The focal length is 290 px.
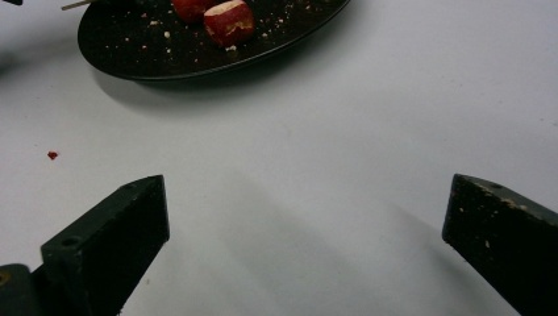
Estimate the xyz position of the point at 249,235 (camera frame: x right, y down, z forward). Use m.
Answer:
(-0.012, 0.032, 0.120)

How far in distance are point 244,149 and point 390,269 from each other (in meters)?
0.085

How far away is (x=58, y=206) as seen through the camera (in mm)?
145

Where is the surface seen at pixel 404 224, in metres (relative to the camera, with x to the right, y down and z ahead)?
(0.049, 0.026, 0.111)

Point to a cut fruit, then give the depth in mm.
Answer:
[229,21], 164 mm

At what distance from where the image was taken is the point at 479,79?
14.5 cm

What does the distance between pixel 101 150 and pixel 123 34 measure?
3.73 inches

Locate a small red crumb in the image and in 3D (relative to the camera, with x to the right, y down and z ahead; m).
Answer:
(51,156), at (-0.134, -0.001, 0.167)

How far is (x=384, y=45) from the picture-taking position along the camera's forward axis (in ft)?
0.567

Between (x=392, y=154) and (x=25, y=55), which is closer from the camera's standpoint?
(x=392, y=154)

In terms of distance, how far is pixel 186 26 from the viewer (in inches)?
8.08

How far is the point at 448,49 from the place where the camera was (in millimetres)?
162

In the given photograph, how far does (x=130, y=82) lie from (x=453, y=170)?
20.0 centimetres

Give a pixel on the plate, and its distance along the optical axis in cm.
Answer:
[132, 59], 17.9 cm

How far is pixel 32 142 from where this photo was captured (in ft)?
0.581

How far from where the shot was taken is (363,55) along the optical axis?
171mm

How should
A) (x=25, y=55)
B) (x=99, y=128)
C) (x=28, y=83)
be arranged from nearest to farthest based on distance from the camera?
(x=99, y=128) → (x=28, y=83) → (x=25, y=55)

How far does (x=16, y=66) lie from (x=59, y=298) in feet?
0.895

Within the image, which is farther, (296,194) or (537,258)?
(296,194)

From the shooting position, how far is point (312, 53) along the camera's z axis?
18.0 centimetres
